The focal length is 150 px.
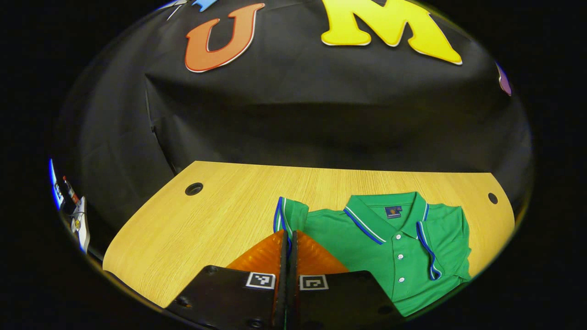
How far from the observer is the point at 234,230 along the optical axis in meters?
0.248

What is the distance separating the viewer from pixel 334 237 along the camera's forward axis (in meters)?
0.219

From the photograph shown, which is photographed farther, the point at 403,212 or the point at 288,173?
the point at 288,173

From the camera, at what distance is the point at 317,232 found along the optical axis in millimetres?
232

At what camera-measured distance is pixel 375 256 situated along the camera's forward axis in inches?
6.46

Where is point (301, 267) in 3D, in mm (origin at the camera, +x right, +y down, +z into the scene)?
(5, 76, 76)

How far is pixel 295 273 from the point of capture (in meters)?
0.069

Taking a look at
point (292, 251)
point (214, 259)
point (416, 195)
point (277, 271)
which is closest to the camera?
point (277, 271)

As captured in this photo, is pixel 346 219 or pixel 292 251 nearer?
pixel 292 251

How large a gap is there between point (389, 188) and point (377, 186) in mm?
34

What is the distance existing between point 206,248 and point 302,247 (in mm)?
223

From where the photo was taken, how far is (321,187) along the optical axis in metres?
0.350

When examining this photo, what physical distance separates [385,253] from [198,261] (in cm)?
32.6

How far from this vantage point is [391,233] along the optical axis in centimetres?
19.5

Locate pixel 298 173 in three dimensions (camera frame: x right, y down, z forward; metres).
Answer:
(0.015, 0.020, 0.411)

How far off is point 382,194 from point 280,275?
0.313 m

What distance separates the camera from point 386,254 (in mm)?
162
